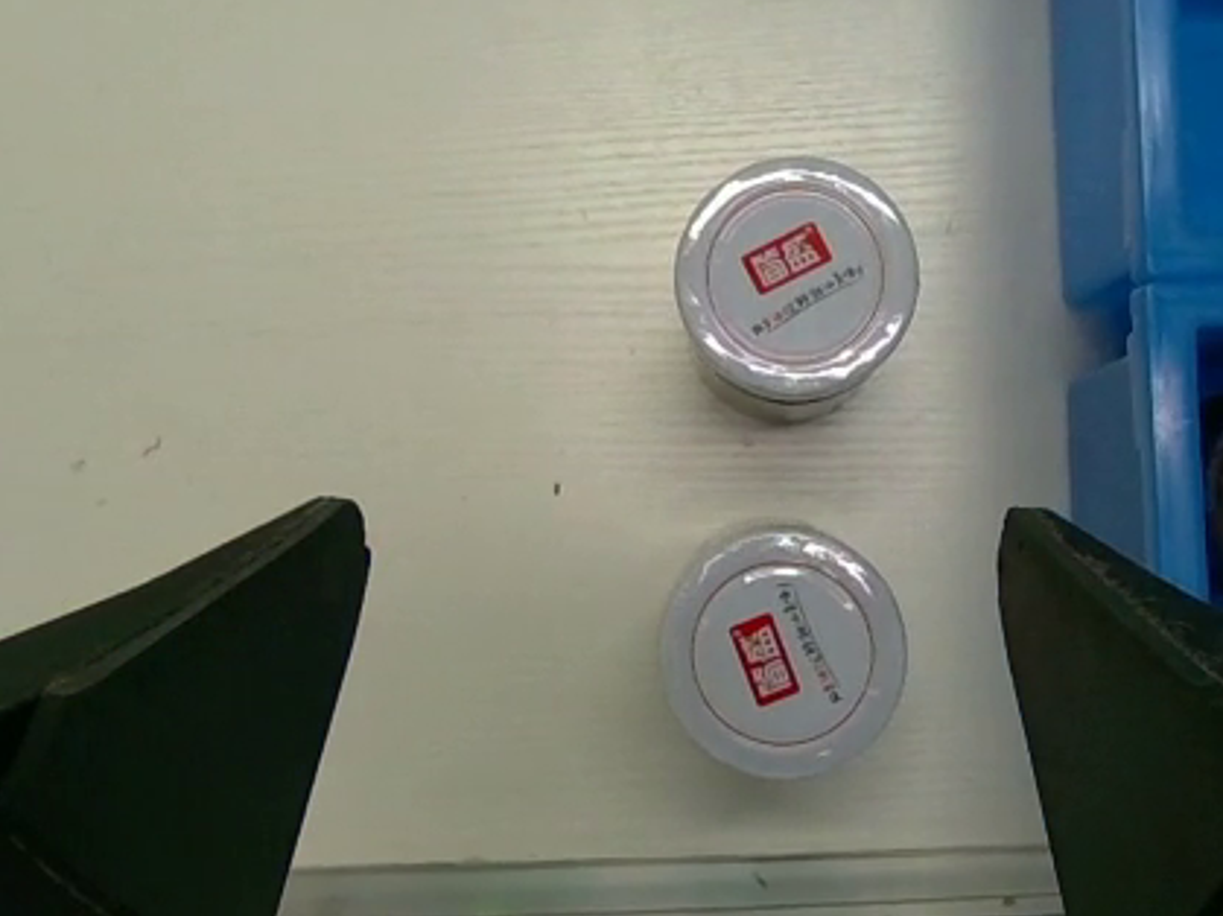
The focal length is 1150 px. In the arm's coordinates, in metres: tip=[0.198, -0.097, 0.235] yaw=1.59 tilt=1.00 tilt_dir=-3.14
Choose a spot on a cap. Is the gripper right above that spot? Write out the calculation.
Cap: at (780, 637)
Where the gripper would land: (688, 532)
Offset right in the picture ≈ 0.023 m
Offset up in the picture ≈ -0.025 m
Picture right, in the arm's axes = (cos(yaw), sin(yaw)) = (cos(1.59), sin(1.59)) = (-0.019, 1.000)
Picture up, in the arm's axes = (-sin(yaw), cos(yaw)) = (-1.000, -0.019)
Move = offset right * picture right + offset up * picture up = 0.023 * (-0.019, 1.000) + (-0.025) * (-1.000, -0.019) = (0.025, 0.023) m
Goal = tip + move = (0.198, -0.097) + (0.025, 0.023) = (0.223, -0.074) m
Distance to move = sqrt(0.025^2 + 0.023^2) = 0.034 m
Lined up (within 0.02 m)? 0.034 >= 0.02, so no
